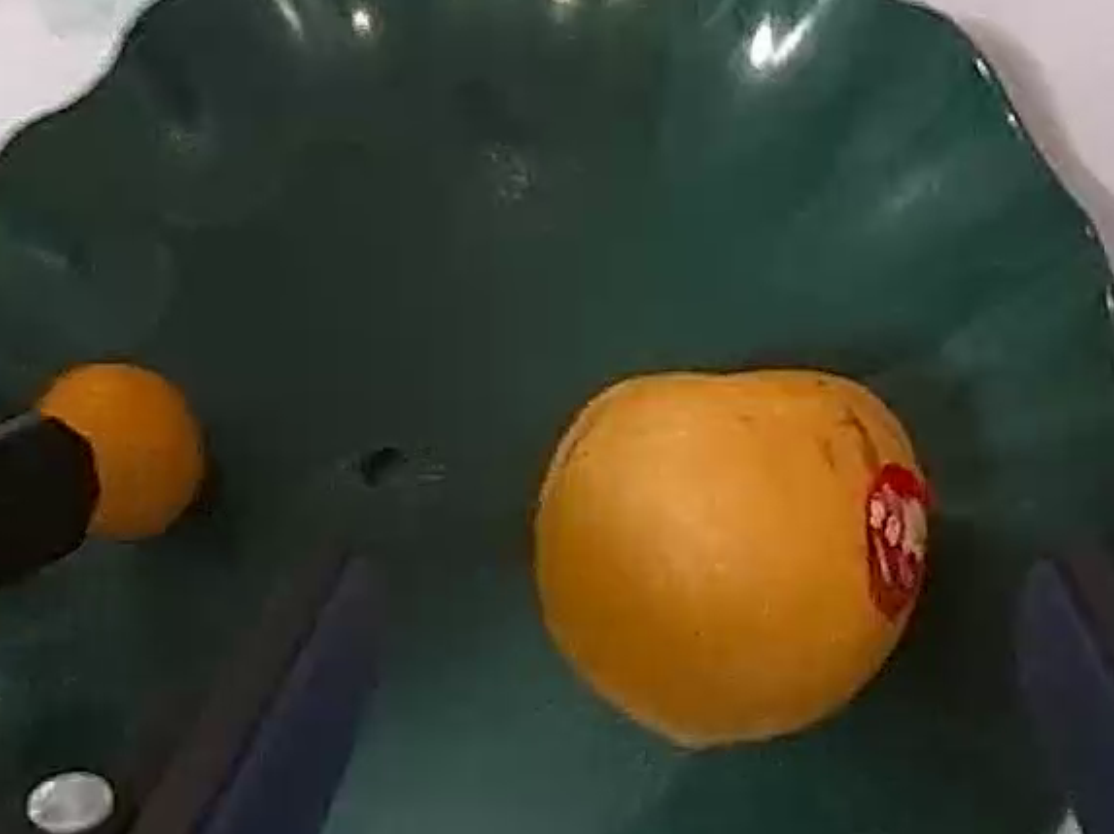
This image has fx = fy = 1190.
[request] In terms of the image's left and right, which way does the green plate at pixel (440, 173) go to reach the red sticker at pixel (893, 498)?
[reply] right
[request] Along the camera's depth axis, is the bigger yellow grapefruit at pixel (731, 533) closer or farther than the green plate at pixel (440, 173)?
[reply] closer
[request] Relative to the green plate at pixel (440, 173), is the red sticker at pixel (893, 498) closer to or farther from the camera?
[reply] closer
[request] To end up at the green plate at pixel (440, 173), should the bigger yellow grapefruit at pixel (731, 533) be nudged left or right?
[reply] left
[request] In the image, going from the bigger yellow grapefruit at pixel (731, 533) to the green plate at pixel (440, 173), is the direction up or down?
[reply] up
